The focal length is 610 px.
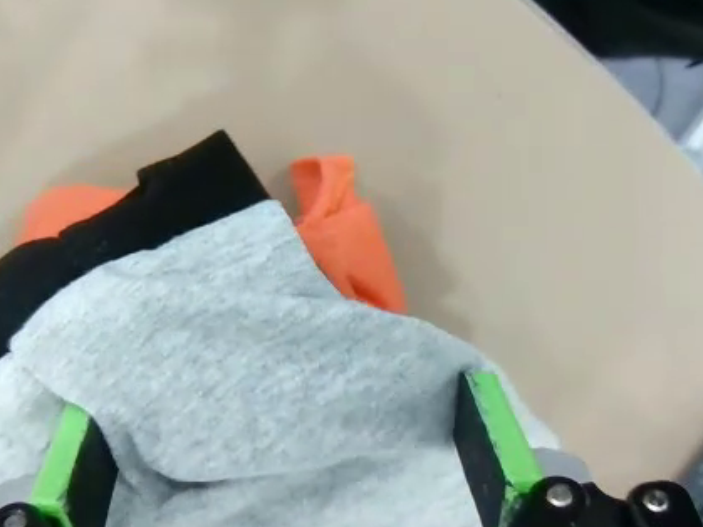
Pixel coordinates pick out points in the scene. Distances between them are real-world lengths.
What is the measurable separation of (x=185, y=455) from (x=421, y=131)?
7.52 inches

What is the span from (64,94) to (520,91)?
0.21 meters

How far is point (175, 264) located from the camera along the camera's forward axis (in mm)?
129

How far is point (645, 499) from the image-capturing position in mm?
91

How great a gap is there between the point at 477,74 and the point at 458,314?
11.4cm

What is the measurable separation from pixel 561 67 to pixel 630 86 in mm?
1084

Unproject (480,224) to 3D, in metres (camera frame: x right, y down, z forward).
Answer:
(0.061, -0.018, 0.286)

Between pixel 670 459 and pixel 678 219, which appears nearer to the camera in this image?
pixel 678 219

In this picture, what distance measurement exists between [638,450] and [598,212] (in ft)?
0.50

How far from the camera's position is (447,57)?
0.876 feet

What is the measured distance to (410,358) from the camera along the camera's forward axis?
13.7 cm

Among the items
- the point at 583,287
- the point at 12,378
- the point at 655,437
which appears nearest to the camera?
the point at 12,378

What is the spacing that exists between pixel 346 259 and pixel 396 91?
0.09 metres

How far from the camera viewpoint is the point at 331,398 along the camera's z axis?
0.13m

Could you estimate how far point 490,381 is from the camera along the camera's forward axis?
5.19 inches

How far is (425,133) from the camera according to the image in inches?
10.74

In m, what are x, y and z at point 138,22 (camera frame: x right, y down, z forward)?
(-0.093, -0.106, 0.243)

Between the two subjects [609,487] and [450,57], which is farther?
[609,487]

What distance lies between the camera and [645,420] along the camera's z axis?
0.33m

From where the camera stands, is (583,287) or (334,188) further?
(583,287)

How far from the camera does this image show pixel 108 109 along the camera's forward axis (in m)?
0.25

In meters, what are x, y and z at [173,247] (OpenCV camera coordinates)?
(-0.039, -0.003, 0.130)

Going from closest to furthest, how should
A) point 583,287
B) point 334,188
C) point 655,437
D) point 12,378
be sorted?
point 12,378 → point 334,188 → point 583,287 → point 655,437
